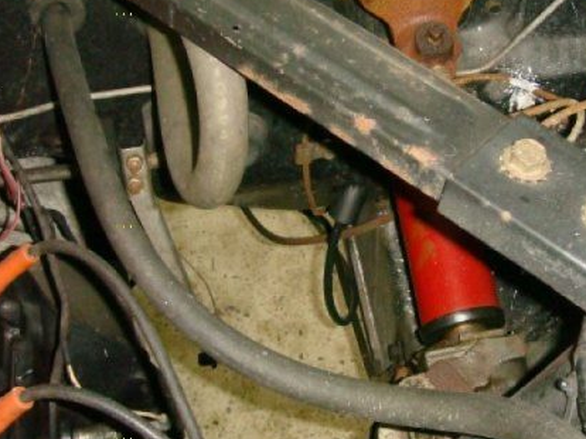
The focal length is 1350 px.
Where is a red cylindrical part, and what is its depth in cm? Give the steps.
Location: (443, 269)
Edge pixels: (404, 187), (470, 322)
Size in the image = sqrt((470 - 404)^2 + (322 - 187)^2) = 150 px
Actual size: about 9.7 cm
Depth = focal length * actual size / size in the image = 1350 * 9.7 / 150 = 87.3 cm
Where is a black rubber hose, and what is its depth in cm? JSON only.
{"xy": [310, 380], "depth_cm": 64.5}
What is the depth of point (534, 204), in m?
0.585
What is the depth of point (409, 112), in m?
0.611
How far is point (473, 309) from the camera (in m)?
0.860
